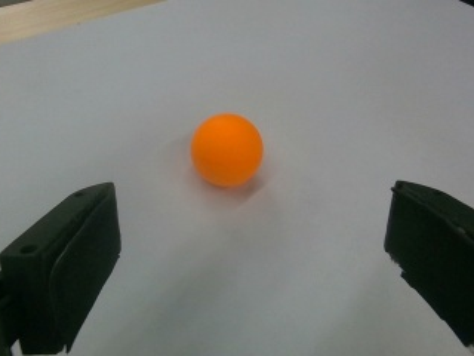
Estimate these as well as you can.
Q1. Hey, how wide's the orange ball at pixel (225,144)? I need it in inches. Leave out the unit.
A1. 1.5

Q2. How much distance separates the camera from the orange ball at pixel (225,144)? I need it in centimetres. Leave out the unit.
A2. 16.4

